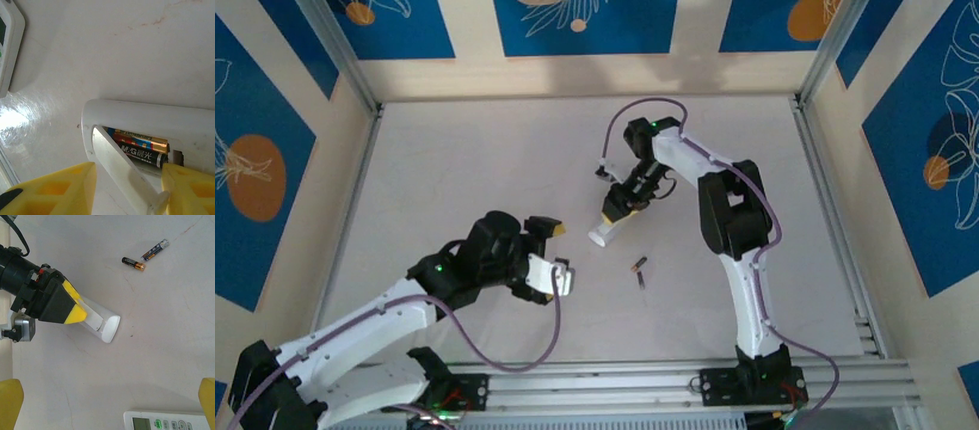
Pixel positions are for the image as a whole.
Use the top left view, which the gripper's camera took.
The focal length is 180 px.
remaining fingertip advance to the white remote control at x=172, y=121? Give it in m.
0.005 m
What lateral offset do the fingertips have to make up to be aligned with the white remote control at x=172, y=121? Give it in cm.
right by 2.1 cm
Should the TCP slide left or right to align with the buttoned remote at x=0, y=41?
left
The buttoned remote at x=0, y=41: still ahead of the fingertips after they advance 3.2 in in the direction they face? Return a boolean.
true
